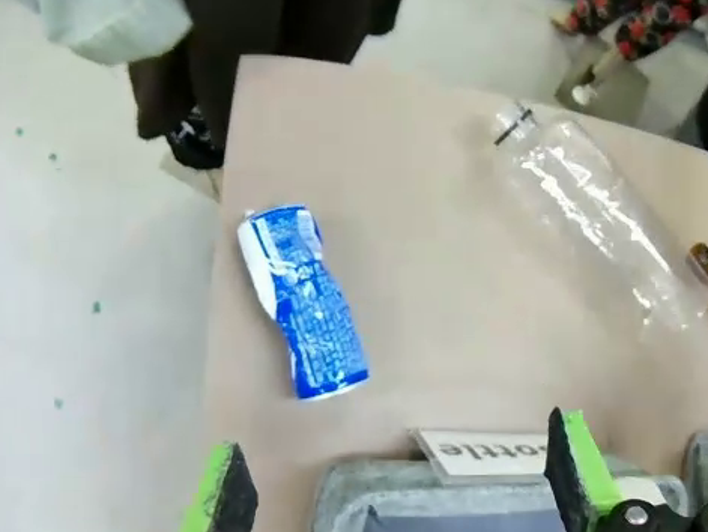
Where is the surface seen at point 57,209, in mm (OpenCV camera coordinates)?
(-722, -145, 1196)

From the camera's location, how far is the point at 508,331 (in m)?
0.421

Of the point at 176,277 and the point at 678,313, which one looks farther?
the point at 176,277

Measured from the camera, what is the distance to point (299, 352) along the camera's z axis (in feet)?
1.123

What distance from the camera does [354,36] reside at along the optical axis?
60.0 cm

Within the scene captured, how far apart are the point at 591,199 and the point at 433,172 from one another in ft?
0.422

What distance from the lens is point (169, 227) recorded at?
1.242 m

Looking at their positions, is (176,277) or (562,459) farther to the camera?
(176,277)

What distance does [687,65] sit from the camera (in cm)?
181.4

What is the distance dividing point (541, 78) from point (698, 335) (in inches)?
54.51

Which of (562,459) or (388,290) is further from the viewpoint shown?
(388,290)

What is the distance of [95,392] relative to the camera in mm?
1127

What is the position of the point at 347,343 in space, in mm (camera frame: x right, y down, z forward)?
(-4, 49, 345)

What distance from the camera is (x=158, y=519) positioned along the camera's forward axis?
3.589 feet

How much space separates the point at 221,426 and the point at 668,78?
6.807ft

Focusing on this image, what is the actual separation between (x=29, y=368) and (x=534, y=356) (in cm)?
114.5

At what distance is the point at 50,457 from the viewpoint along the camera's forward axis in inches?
42.16
